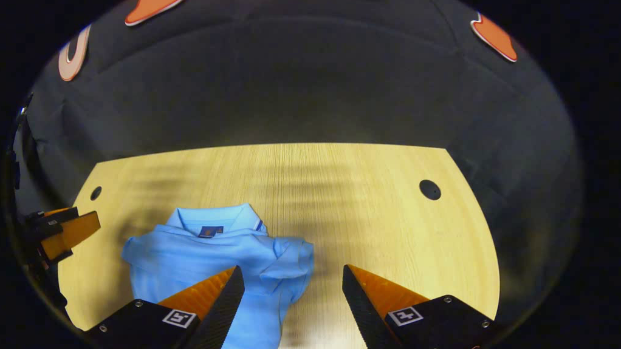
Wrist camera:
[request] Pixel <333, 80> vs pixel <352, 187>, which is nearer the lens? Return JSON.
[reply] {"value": "pixel <333, 80>"}
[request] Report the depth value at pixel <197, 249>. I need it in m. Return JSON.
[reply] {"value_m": 0.222}
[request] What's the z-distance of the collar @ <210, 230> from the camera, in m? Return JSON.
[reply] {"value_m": 0.263}
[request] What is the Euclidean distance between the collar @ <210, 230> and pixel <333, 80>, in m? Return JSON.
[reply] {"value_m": 0.338}
